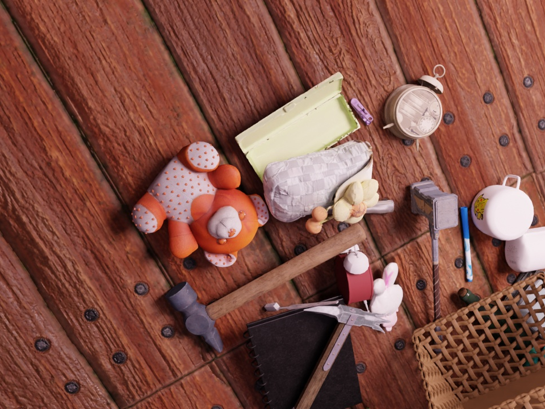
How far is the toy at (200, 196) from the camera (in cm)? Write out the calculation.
Edge pixels: (158, 174), (246, 245)
Real size across the line of sight ≈ 17.1 cm
Size in pixels = √((246 - 158)² + (245 - 174)²) = 113 px
Focal length ≈ 520 px
Distance = focal length · real size / size in pixels = 520 · 17.1 / 113 = 78.7 cm
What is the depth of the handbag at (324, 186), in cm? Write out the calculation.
Edge pixels: (264, 197), (372, 166)
Real size across the line of sight ≈ 17.3 cm
Size in pixels = √((372 - 264)² + (197 - 166)²) = 112 px
Distance = focal length · real size / size in pixels = 520 · 17.3 / 112 = 80.3 cm
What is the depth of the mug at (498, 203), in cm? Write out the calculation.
Edge pixels: (476, 227), (529, 197)
Real size across the line of sight ≈ 10.8 cm
Size in pixels = √((529 - 476)² + (227 - 197)²) = 61 px
Distance = focal length · real size / size in pixels = 520 · 10.8 / 61 = 92.1 cm
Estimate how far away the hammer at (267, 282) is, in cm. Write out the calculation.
Edge pixels: (207, 343), (358, 224)
Real size across the line of sight ≈ 30.3 cm
Size in pixels = √((358 - 207)² + (343 - 224)²) = 192 px
Distance = focal length · real size / size in pixels = 520 · 30.3 / 192 = 82.1 cm
